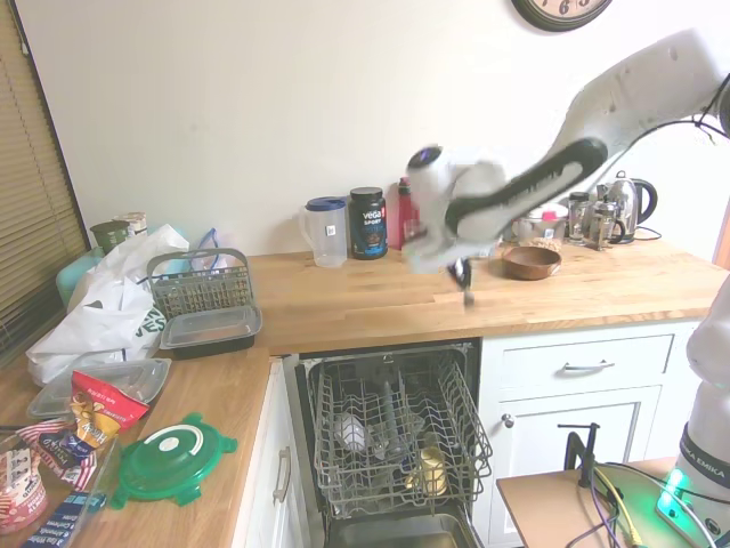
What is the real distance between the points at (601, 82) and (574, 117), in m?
0.055
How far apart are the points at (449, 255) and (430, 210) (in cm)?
14.0
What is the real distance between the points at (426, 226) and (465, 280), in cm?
19.4
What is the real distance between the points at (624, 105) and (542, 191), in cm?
14.9
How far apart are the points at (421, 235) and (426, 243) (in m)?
0.019
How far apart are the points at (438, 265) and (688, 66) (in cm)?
52.3
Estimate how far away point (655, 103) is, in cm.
59.6
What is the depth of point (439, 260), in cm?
95.3
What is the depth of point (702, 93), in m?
0.579
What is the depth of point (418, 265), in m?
0.951
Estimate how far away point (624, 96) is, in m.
0.621
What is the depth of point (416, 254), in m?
0.930
